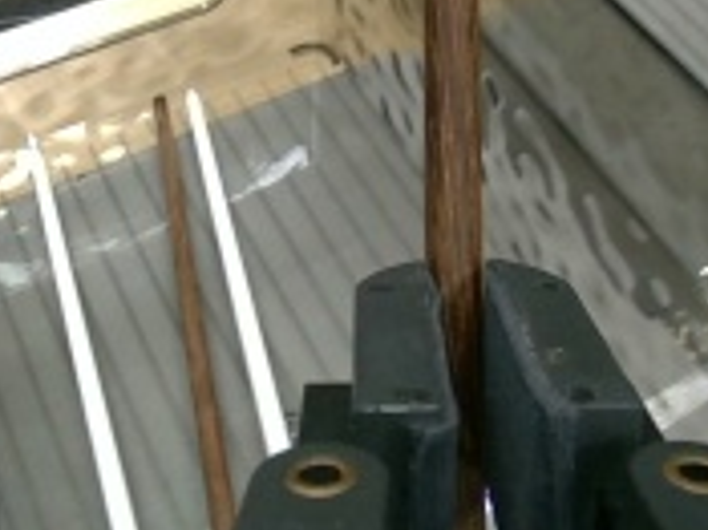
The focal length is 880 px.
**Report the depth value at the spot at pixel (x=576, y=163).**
19.6 cm.

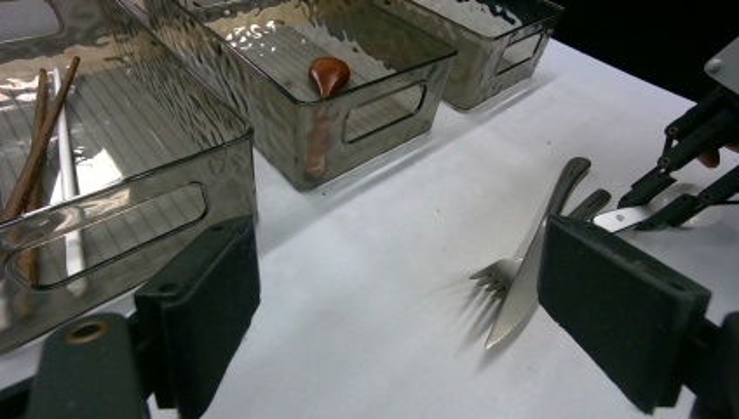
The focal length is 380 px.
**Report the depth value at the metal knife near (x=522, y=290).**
23.7 cm.

